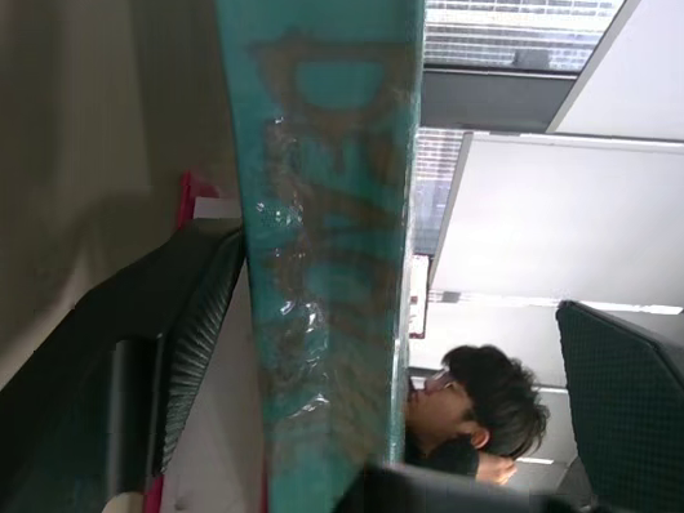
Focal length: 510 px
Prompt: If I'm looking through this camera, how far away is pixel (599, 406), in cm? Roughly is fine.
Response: That's 9 centimeters.

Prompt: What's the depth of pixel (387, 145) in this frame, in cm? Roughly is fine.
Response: About 8 centimeters from the camera.

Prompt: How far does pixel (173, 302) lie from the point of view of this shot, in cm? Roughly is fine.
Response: It's about 7 centimeters away.

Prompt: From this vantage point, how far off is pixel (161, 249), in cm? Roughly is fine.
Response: 8 centimeters from the camera.

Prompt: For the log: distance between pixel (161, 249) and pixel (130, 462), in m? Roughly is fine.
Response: Roughly 0.03 meters in a straight line.

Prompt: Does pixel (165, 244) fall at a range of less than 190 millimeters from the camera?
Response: yep

